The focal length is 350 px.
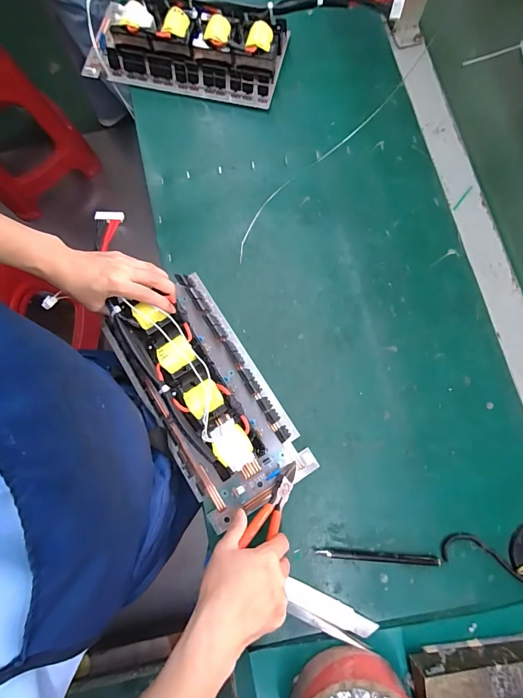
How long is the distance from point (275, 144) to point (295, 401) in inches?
14.16

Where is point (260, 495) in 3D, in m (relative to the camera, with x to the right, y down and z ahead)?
(-0.002, 0.169, 0.404)

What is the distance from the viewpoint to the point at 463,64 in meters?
0.527

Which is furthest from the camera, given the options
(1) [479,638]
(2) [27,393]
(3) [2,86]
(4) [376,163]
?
(3) [2,86]

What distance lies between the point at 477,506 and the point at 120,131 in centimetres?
161.5

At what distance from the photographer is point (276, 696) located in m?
0.368

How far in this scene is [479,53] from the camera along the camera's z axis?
528 mm

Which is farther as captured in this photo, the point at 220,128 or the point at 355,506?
the point at 220,128

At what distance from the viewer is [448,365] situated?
1.417 feet

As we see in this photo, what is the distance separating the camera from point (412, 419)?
1.378ft

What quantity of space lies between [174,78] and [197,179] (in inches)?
6.20

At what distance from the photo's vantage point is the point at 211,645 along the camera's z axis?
271mm

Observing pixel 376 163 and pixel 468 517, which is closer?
pixel 468 517

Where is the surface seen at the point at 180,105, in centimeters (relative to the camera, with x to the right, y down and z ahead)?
(-12.0, -36.0, 51.7)

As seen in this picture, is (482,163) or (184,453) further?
(482,163)

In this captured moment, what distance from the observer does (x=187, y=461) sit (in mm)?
413

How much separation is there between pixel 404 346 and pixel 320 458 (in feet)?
0.567

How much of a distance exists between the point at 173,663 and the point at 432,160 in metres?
0.617

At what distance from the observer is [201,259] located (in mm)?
468

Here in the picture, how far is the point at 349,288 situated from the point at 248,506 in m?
0.295

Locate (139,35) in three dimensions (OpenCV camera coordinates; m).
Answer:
(-0.169, -0.435, 0.487)

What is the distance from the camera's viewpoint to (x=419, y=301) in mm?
449

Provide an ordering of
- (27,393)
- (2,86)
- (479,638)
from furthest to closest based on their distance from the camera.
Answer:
(2,86) > (479,638) > (27,393)
